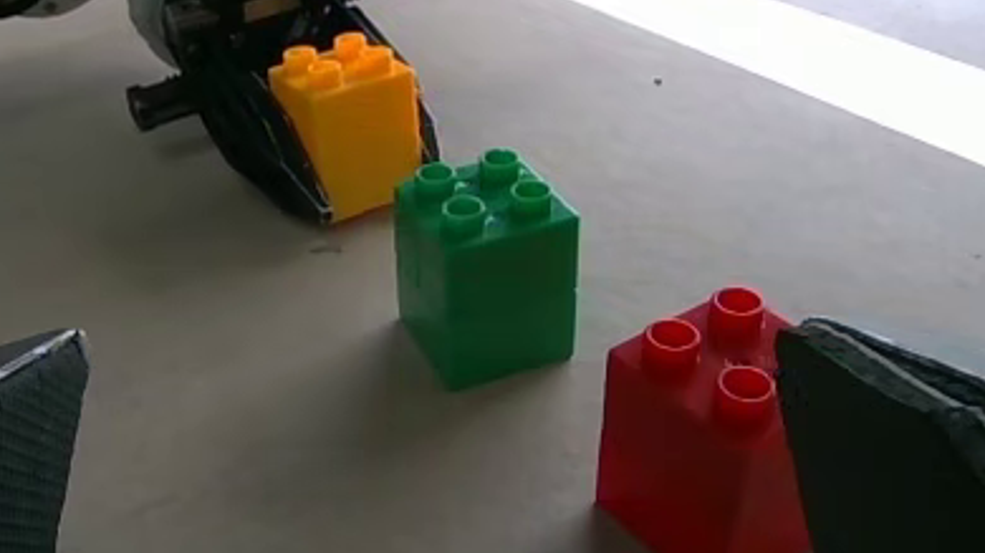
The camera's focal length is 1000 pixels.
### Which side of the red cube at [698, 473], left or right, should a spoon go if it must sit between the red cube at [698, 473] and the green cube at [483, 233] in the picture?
Left

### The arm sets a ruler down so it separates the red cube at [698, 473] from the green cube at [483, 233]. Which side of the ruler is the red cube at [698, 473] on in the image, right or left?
Right

